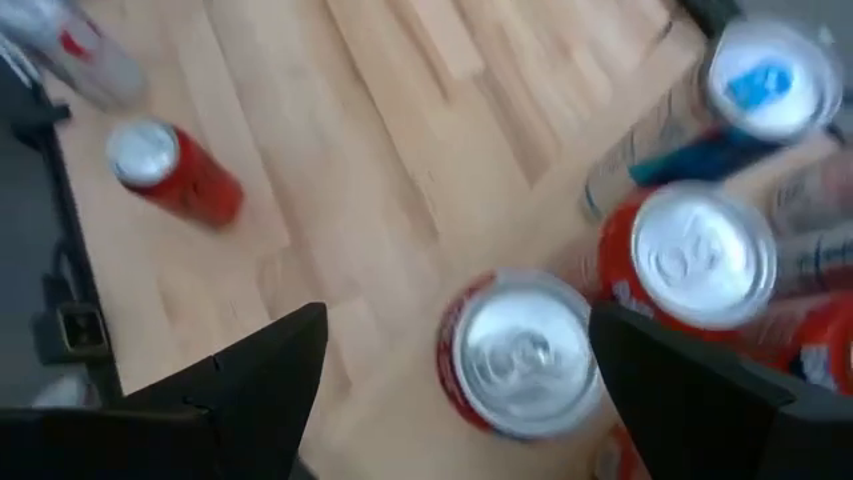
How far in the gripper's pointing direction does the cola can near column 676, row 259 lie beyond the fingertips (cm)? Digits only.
5.4

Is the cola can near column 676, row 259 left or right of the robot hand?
right

